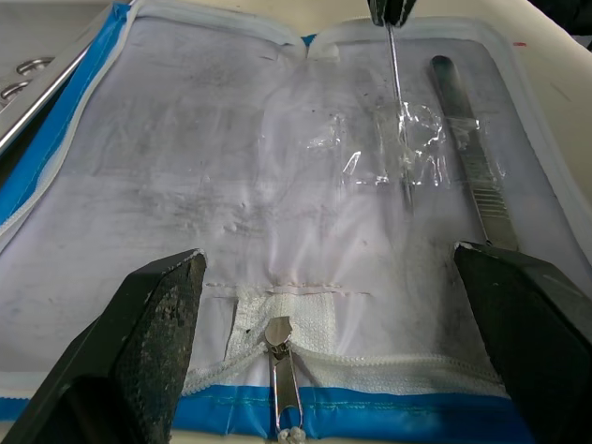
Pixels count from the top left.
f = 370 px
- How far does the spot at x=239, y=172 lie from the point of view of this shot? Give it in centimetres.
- The spot at x=239, y=172 sits about 12.6 cm away.
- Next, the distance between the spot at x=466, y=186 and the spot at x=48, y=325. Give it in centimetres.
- That's roughly 12.7 cm.
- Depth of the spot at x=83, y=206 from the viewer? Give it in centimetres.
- Looks like 12.0 cm.
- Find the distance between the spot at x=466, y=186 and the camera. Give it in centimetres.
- The camera is 11.7 cm from the spot at x=466, y=186.
